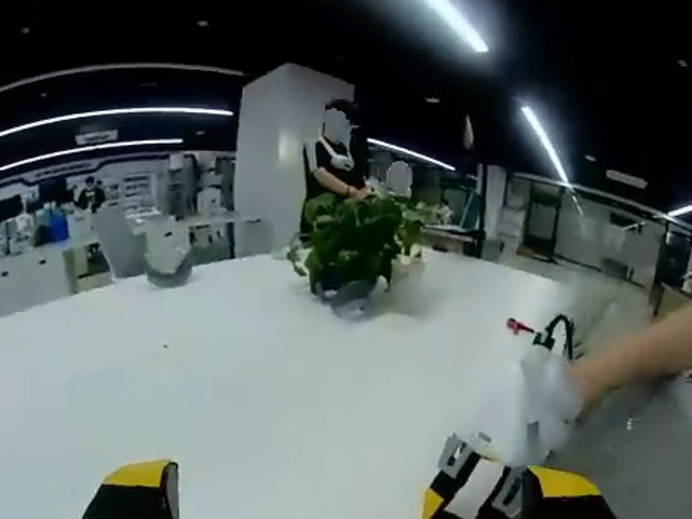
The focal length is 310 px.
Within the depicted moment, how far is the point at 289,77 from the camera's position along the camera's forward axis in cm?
230.7

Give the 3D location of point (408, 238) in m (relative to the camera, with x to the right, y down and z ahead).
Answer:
(0.175, -0.060, 0.866)

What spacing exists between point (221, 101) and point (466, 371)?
3.842 m

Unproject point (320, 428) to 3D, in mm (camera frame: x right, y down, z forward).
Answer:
(-35, 215, 359)

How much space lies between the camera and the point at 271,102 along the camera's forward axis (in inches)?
98.17

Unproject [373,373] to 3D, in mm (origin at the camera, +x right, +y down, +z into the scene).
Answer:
(46, 190, 497)

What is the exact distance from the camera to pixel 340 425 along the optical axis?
0.366m

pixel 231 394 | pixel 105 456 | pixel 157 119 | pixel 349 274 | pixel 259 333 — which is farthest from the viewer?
pixel 157 119

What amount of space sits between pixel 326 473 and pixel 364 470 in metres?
0.044

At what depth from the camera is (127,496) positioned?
58 millimetres

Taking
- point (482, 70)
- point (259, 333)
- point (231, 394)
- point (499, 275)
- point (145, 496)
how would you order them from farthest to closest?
point (482, 70), point (499, 275), point (259, 333), point (231, 394), point (145, 496)

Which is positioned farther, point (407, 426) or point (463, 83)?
point (463, 83)

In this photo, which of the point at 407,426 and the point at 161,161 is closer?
the point at 407,426

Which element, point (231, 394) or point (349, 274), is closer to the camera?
point (231, 394)

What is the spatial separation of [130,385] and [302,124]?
98.59 inches

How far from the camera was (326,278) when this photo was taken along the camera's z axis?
0.822 meters

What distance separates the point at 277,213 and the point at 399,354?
7.361 feet

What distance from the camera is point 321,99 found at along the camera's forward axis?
254.6 centimetres

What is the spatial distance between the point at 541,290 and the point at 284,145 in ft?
7.080

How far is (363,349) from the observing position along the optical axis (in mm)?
576

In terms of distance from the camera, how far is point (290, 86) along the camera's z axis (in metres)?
2.329

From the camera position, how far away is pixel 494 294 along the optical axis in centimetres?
99.5

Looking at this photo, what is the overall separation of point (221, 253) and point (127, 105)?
2.207 m
